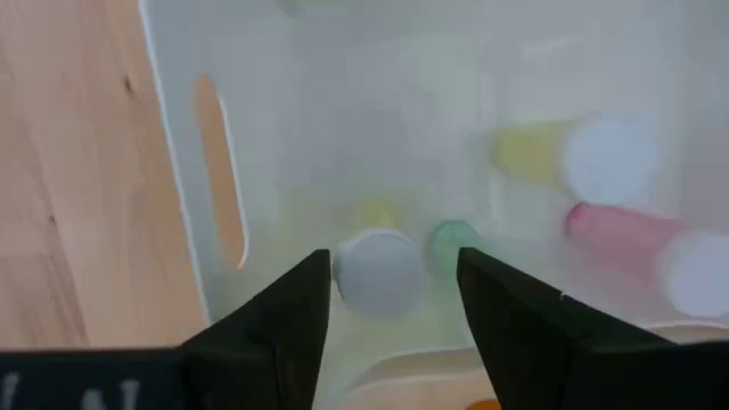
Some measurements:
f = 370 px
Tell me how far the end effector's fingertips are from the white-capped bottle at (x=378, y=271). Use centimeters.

0.9 centimeters.

